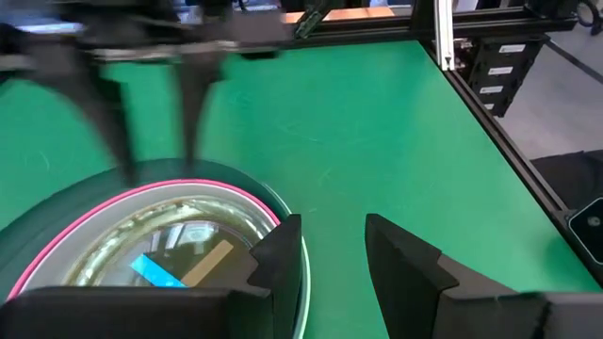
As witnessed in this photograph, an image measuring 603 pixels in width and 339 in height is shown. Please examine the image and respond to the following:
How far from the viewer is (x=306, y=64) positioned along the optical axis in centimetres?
49.0

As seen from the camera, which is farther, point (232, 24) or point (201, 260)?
point (201, 260)

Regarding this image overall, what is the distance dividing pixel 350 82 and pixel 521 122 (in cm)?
154.6

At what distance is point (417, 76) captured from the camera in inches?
17.75

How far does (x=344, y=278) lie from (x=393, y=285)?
18.0cm

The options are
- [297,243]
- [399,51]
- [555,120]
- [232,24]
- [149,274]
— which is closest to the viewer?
[297,243]

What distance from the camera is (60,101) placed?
452 mm

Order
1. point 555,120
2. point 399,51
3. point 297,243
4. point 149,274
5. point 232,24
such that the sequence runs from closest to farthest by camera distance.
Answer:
point 297,243, point 232,24, point 149,274, point 399,51, point 555,120

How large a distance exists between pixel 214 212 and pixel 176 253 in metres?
0.044

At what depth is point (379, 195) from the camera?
30.7 centimetres

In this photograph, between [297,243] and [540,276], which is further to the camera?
[540,276]

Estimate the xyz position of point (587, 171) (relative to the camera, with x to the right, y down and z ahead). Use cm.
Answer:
(34.4, -0.1, 36.6)

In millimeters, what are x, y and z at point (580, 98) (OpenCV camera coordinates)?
(1541, -413, 1681)

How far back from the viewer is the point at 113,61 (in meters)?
0.172

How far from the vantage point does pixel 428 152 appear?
345mm

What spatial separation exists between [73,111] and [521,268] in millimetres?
568

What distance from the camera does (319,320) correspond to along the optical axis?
0.229m

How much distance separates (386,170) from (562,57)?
8.037 feet

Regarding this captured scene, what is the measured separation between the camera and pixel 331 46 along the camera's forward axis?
1.736ft

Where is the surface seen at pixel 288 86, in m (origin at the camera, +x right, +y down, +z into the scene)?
(-0.023, -0.127, 0.449)

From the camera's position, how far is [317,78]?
1.507ft

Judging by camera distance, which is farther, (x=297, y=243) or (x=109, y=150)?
(x=109, y=150)

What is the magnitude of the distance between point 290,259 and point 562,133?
192.6 centimetres
